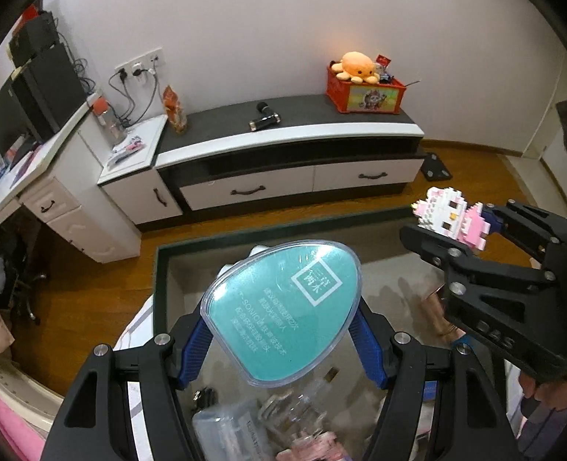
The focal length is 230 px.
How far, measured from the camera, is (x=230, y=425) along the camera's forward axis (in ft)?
0.320

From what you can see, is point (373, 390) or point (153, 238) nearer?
point (373, 390)

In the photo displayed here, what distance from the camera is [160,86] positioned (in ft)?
2.547

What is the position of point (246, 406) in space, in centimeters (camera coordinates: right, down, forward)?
(-2.7, 12.7, 12.7)

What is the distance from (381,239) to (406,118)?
100.4cm

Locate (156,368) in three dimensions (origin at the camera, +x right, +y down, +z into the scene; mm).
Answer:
(-40, 44, 54)

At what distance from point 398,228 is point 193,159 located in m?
0.782

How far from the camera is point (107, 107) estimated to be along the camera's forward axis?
2.215ft

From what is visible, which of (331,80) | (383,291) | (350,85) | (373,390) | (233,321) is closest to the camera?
(233,321)

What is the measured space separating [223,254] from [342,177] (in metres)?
0.910

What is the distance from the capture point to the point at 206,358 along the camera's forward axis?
6.67 inches

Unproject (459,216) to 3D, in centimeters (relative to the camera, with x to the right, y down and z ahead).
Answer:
(11.0, -0.9, 11.1)

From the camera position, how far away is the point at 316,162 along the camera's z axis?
2.963 feet

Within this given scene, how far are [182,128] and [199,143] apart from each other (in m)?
0.151

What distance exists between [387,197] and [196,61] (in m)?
1.169

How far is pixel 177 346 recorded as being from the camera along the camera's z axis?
0.069 meters

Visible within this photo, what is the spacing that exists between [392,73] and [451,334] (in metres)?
1.278

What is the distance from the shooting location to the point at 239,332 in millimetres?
77

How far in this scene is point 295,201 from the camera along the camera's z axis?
1.096 metres

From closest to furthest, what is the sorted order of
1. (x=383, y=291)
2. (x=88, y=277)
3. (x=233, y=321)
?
1. (x=233, y=321)
2. (x=383, y=291)
3. (x=88, y=277)

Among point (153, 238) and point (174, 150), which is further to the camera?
point (153, 238)

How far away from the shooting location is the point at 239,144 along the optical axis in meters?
0.785

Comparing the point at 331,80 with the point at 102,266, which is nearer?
the point at 331,80
